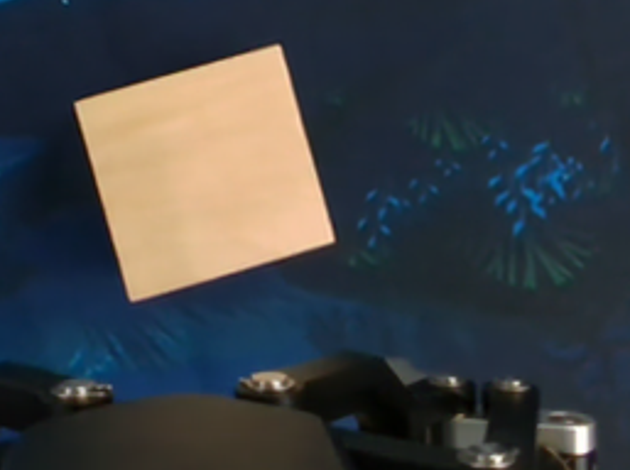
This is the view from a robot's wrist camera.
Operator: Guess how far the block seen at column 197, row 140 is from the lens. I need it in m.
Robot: About 0.312 meters.
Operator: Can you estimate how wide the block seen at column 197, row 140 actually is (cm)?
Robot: About 6.0 centimeters.
